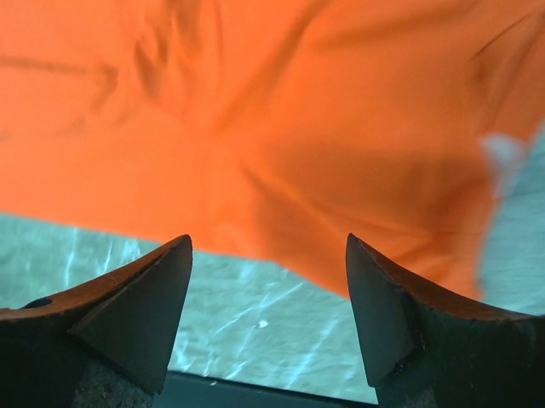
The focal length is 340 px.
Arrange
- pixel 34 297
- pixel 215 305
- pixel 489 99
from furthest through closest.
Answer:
1. pixel 34 297
2. pixel 215 305
3. pixel 489 99

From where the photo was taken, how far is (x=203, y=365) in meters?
0.295

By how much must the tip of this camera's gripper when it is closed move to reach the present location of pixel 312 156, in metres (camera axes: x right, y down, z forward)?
(0.025, -0.045, 0.047)

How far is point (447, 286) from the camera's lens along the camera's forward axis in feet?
0.709

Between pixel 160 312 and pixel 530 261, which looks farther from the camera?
pixel 530 261

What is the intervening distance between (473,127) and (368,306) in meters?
0.121

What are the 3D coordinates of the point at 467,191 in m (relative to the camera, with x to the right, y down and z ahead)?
(0.107, -0.006, 0.188)

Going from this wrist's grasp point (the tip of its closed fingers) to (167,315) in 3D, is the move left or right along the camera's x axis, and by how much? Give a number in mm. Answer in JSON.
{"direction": "left", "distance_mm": 34}

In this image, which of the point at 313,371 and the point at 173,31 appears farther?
the point at 313,371

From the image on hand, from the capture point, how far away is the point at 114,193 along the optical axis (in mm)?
233

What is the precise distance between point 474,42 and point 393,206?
3.62 inches

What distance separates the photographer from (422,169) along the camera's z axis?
188 mm

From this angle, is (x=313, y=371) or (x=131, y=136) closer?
(x=131, y=136)

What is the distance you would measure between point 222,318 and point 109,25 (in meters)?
0.213

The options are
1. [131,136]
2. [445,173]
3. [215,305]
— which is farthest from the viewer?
[215,305]

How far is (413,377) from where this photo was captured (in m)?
0.073

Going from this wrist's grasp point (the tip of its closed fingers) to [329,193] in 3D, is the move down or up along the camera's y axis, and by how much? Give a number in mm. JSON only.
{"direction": "up", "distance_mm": 24}

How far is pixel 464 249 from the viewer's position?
20.4 cm

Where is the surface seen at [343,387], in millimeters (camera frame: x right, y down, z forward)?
(53, 153, 274)

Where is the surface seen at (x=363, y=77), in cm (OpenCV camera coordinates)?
(4.4, -6.5, 17.3)

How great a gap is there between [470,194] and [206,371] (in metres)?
0.258

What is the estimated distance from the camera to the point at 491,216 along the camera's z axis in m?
0.192

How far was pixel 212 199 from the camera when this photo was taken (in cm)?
22.1

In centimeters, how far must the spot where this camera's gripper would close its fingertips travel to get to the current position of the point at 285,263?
8.7

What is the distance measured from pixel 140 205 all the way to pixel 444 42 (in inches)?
8.16

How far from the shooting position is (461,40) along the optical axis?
6.17 inches

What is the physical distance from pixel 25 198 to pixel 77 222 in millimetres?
43
